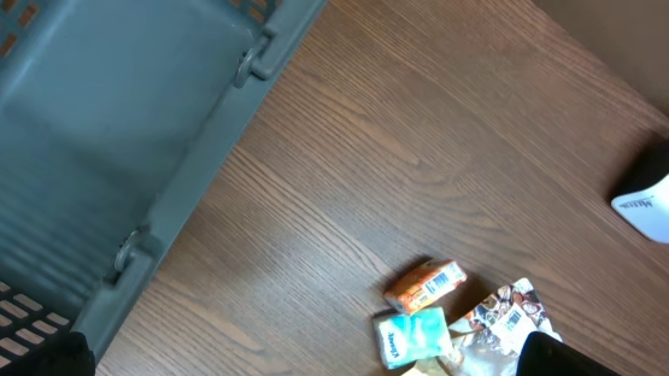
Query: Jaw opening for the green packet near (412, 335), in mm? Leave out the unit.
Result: 48
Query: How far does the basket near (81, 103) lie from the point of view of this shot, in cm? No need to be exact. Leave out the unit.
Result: 41
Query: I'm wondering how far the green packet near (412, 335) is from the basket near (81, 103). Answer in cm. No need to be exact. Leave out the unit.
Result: 43
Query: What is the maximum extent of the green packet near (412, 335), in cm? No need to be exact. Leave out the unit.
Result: 8
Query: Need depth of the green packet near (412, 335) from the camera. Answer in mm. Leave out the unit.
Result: 425
